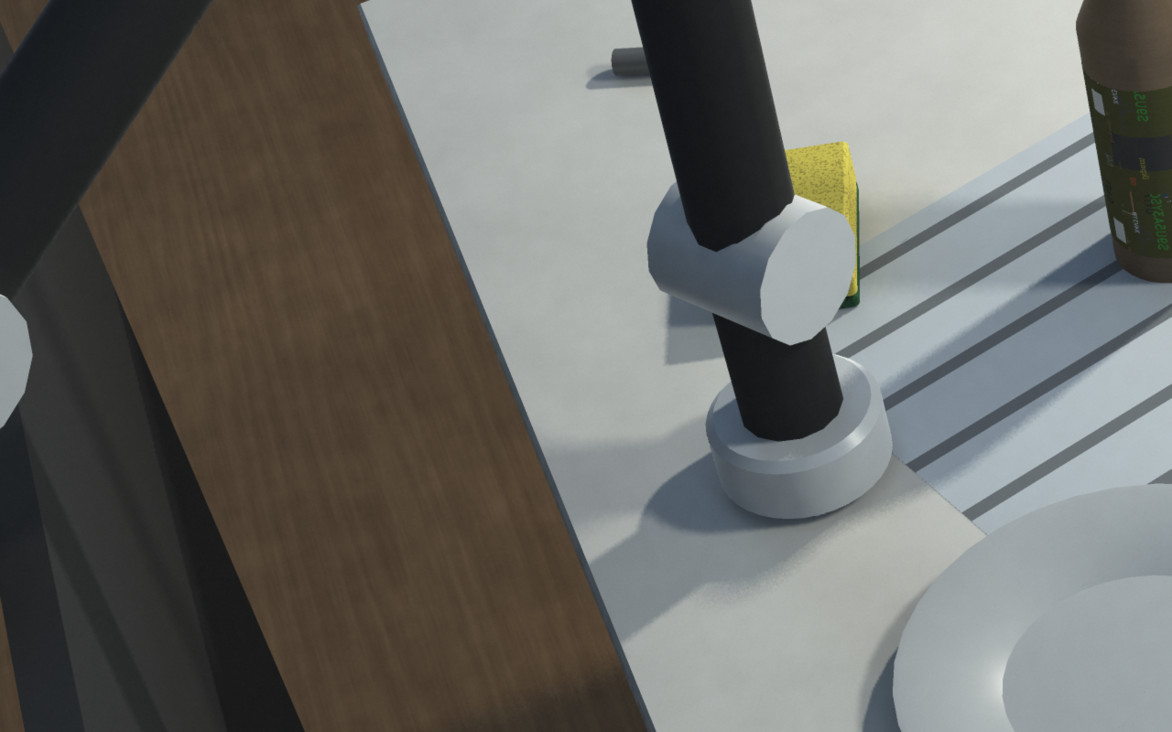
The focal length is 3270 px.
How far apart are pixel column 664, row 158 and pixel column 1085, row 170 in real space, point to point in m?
Approximately 0.22 m
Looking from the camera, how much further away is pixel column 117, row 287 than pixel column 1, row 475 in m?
Approximately 1.67 m
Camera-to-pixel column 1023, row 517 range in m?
Approximately 1.38 m
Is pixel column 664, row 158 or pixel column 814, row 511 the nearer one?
Pixel column 814, row 511
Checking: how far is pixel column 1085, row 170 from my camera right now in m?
Approximately 1.56 m
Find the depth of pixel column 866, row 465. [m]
Approximately 1.42 m
